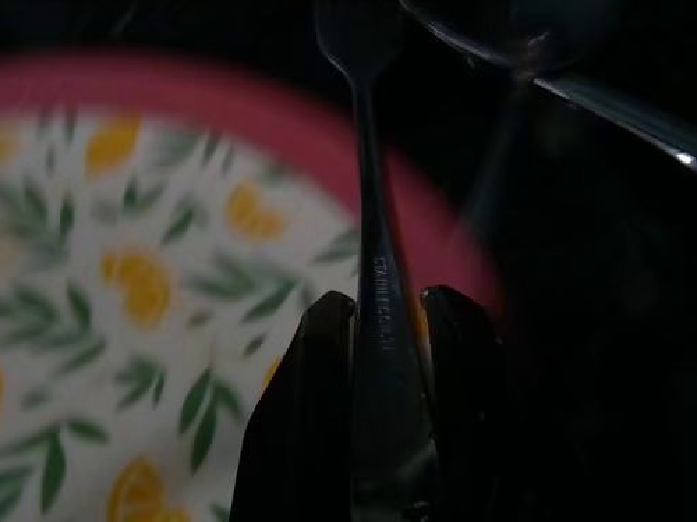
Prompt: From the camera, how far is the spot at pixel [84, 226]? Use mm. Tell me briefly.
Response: It's 137 mm away.

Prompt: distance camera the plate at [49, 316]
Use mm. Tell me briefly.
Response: Somewhere near 128 mm.

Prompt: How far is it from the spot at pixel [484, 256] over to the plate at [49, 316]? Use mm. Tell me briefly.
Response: It comes to 98 mm.

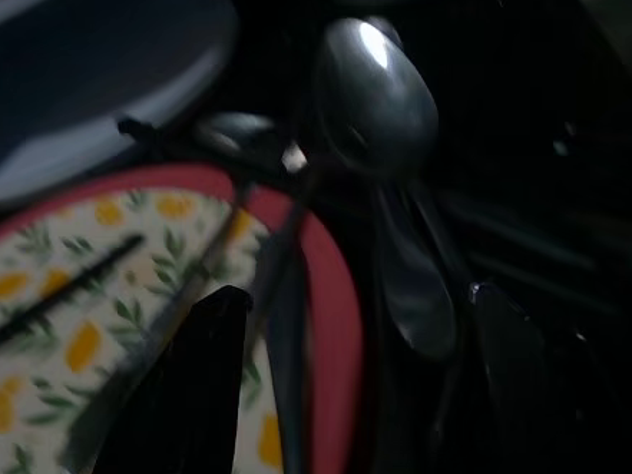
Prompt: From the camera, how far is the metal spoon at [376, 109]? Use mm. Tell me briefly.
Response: It's 208 mm away.

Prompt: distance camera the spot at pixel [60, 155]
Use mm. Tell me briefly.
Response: Somewhere near 294 mm.

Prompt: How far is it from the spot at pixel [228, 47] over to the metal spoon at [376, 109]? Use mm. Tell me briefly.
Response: It comes to 147 mm.

